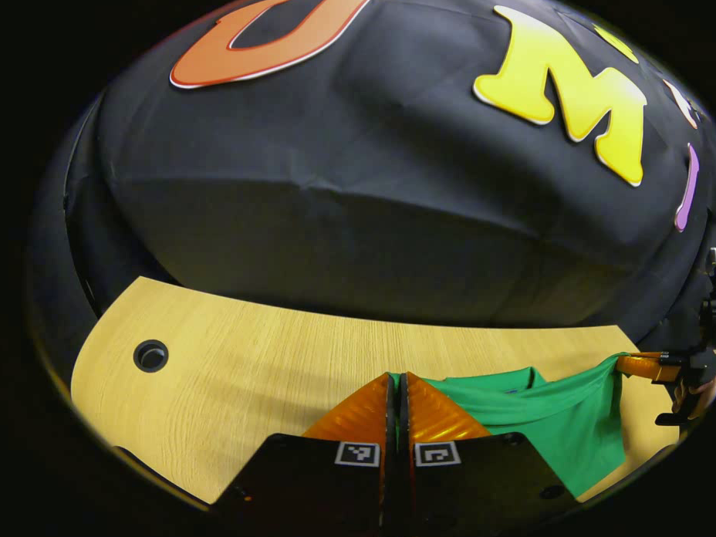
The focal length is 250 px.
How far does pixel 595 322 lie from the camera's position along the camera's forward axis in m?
0.352

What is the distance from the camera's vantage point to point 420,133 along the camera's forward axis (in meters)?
0.218

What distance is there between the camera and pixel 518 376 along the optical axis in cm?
24.4

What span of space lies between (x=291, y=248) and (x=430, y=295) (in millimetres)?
195

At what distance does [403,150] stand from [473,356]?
11.93 inches

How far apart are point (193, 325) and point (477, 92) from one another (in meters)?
0.462

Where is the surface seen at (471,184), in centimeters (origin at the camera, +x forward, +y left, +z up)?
(23.9, -12.2, 10.9)

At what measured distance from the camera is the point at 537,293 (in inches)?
12.31

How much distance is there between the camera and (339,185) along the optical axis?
251 mm

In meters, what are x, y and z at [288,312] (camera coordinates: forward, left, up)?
(0.322, 0.095, -0.066)

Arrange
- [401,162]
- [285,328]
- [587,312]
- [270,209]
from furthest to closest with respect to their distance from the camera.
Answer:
[587,312]
[285,328]
[270,209]
[401,162]

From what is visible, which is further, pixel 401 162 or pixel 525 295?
pixel 525 295

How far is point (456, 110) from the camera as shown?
7.82 inches

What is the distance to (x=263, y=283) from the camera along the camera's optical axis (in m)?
0.320

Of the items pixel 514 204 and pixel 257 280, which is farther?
pixel 257 280

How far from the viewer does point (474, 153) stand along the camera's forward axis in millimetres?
221

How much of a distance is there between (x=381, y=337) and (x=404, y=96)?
327 millimetres
